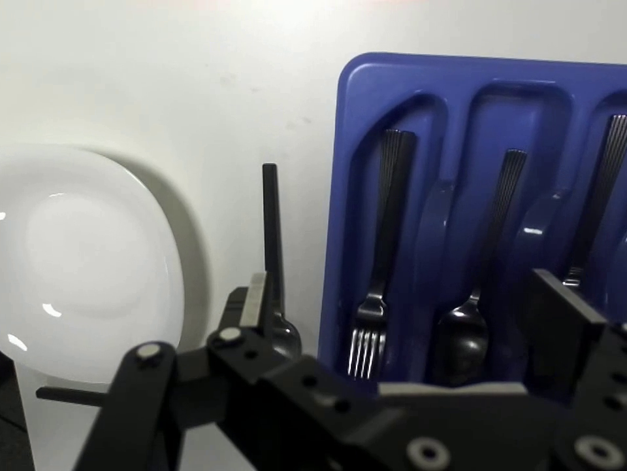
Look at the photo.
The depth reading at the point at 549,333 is 0.141 m.
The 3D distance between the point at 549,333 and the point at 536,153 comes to 0.196 m.
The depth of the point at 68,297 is 0.412 m.
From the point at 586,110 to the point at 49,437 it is 0.574 m.
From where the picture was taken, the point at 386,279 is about 0.343 m away.
